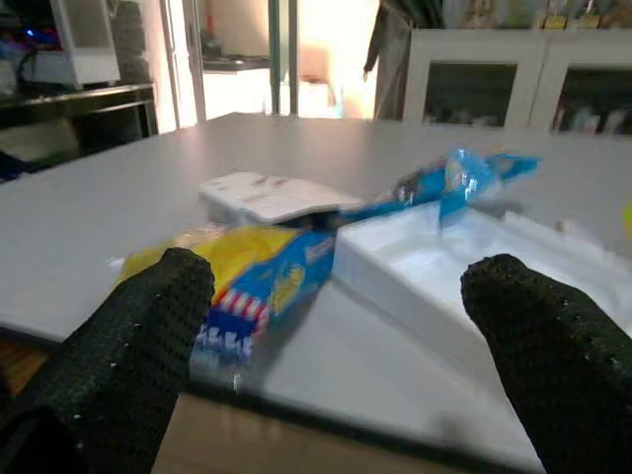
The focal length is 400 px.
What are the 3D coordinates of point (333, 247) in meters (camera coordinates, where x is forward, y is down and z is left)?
(0.257, 0.009, -0.011)

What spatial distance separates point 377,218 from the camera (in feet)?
0.895

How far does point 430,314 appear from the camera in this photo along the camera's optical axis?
205mm

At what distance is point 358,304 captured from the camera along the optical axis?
0.244 meters

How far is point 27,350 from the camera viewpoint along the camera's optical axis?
0.222m

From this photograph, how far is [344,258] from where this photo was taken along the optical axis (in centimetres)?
25.0

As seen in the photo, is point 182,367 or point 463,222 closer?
point 182,367

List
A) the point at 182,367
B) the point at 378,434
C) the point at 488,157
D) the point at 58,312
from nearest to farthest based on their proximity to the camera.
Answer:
the point at 182,367 → the point at 378,434 → the point at 58,312 → the point at 488,157

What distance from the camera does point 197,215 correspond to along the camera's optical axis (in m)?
0.367

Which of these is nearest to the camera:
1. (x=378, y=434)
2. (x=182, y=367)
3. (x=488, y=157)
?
(x=182, y=367)

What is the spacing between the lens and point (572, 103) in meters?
1.149

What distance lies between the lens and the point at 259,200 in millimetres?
308

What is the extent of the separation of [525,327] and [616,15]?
165.2cm

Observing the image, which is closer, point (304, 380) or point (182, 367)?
point (182, 367)

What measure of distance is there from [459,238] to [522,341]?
0.206m

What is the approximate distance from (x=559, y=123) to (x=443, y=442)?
1.286m

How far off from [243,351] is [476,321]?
10.4 cm

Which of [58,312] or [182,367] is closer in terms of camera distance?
[182,367]

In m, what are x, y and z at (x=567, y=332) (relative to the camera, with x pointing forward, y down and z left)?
(0.068, 0.017, -0.042)

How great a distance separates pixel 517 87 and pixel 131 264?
123.6 cm

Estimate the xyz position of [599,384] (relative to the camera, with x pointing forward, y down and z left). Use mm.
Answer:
(61, 23, -43)

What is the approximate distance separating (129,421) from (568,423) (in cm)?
7.1

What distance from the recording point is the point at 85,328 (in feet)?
0.219
